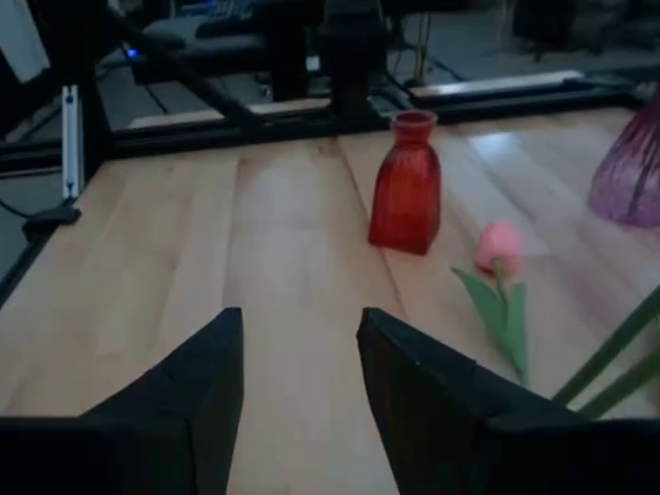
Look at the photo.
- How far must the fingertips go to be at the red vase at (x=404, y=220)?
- around 28.6 centimetres
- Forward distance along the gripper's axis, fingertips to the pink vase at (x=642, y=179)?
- around 27.2 centimetres
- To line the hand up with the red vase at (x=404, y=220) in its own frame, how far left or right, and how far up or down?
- 10.6 centimetres to the right, then 5.2 centimetres down
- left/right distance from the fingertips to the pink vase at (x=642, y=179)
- 30.6 centimetres to the right
